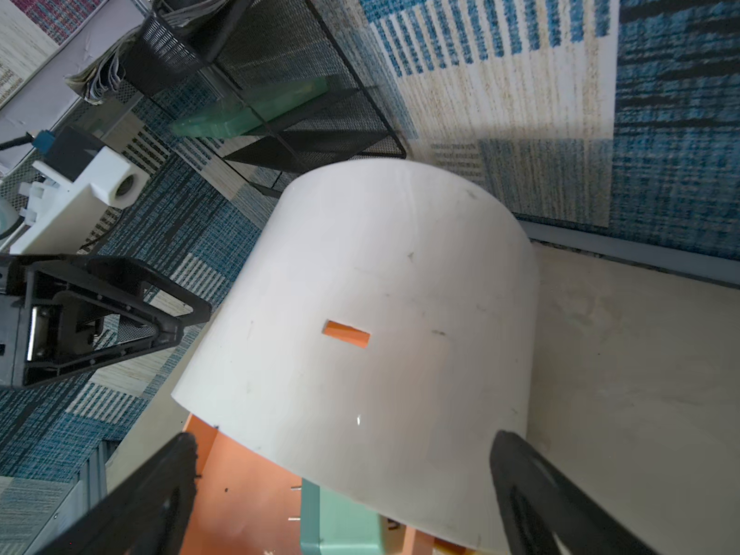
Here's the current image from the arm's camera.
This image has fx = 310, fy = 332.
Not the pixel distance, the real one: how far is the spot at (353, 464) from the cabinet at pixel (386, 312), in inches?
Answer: about 2.5 in
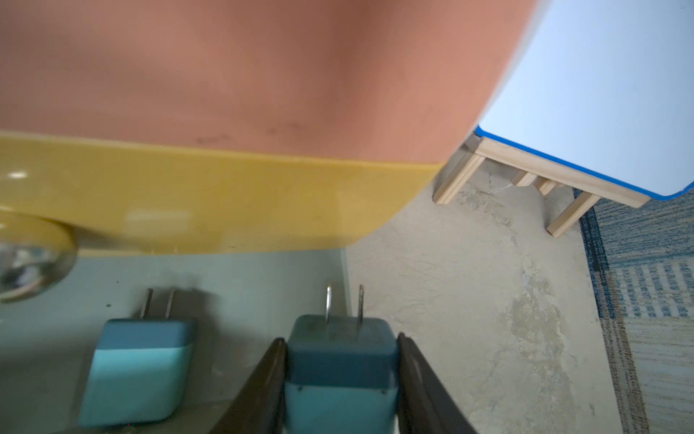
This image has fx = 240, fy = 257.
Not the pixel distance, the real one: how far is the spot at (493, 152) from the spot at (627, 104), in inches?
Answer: about 6.9 in
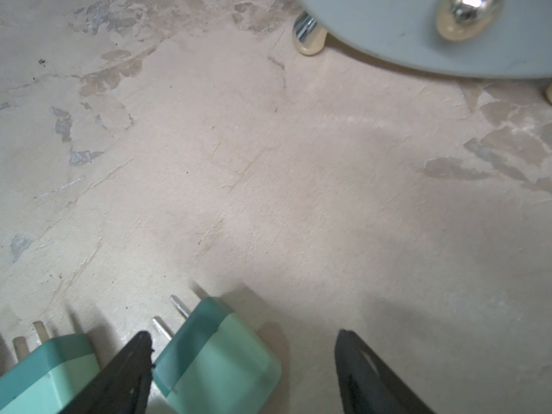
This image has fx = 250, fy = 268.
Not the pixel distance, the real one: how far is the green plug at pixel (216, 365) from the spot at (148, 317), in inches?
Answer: about 2.4 in
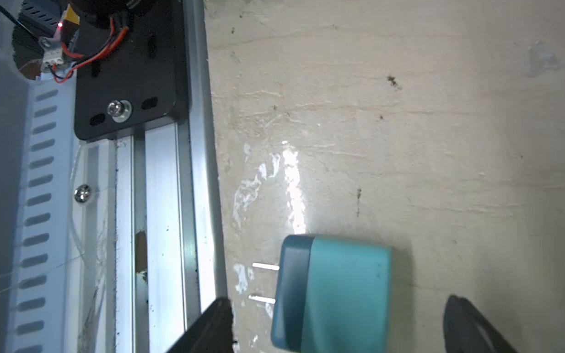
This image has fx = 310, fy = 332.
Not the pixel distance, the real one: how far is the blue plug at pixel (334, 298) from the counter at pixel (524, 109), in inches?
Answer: about 4.6 in
